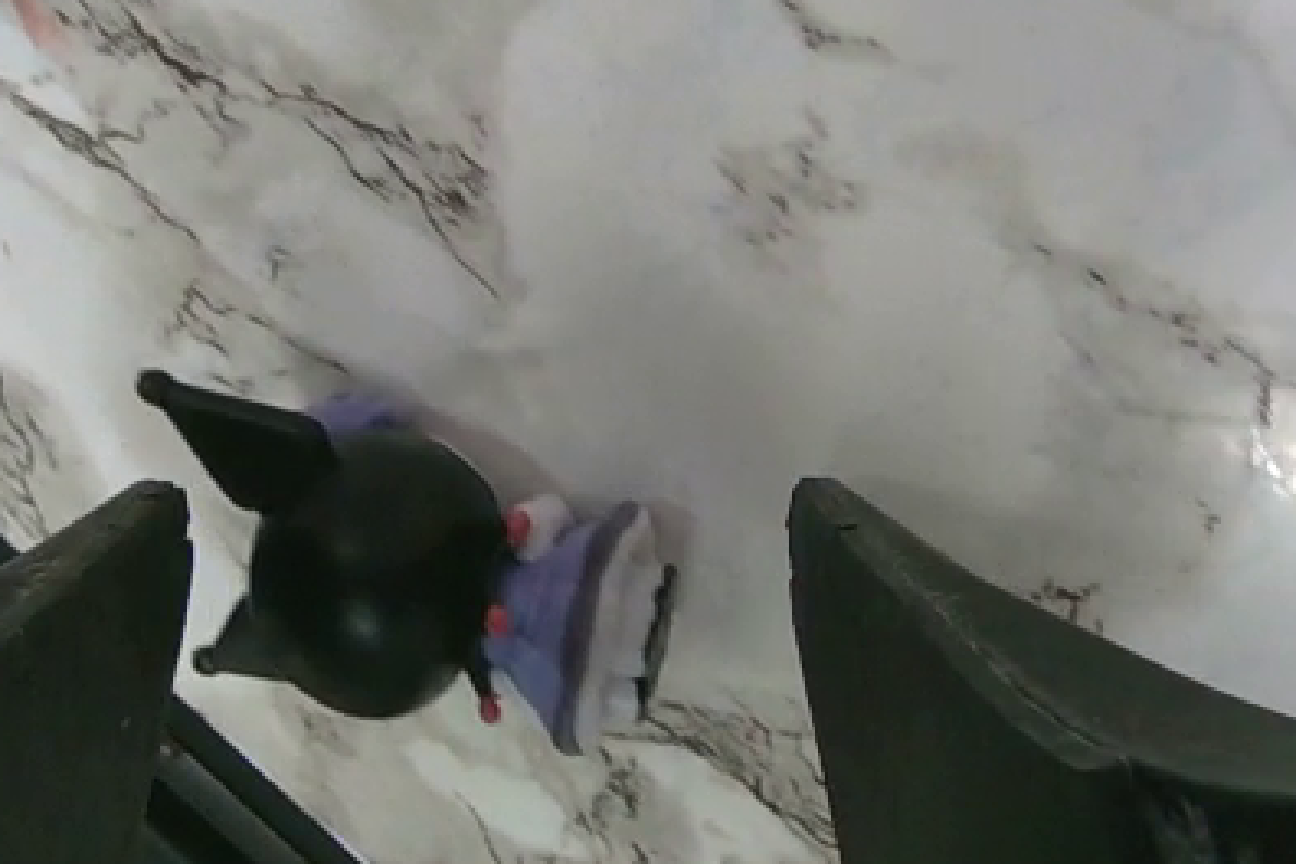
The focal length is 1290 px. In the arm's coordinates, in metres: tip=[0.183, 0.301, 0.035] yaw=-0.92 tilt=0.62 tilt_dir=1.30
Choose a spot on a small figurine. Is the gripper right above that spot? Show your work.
Small figurine: pixel (400, 580)
Spot straight below the gripper: (557, 434)
Error right in the image ≈ -0.009 m
Error up in the image ≈ -0.008 m
Image right, in the arm's axes = (cos(yaw), sin(yaw)) = (cos(-0.92), sin(-0.92)) = (0.606, -0.796)
Image up, in the arm's axes = (-sin(yaw), cos(yaw)) = (0.796, 0.606)
Move = error right · image right + error up · image up = -0.009 · (0.606, -0.796) + (-0.008) · (0.796, 0.606) = (-0.012, 0.002) m
Target = tip + move = (0.183, 0.301) + (-0.012, 0.002) = (0.171, 0.303) m
Distance to move = √((-0.012)² + 0.002²) = 0.012 m
Lined up (within 0.02 m)? 0.012 < 0.02, so yes
